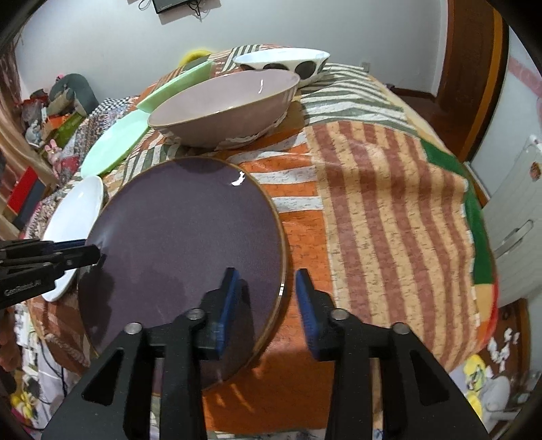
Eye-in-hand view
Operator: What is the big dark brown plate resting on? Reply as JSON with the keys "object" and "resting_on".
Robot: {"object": "big dark brown plate", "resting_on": "striped patchwork cloth"}
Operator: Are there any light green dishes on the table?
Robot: Yes, there are light green dishes on the table.
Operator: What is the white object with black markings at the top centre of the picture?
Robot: A bowl
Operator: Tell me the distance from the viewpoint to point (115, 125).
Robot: 32.3 cm
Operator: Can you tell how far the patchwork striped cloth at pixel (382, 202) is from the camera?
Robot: 14.0 cm
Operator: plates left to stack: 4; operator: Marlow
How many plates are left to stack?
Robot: 4 plates
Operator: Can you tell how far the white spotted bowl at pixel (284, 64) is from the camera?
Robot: 19.5 cm
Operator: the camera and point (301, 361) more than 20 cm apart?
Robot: no
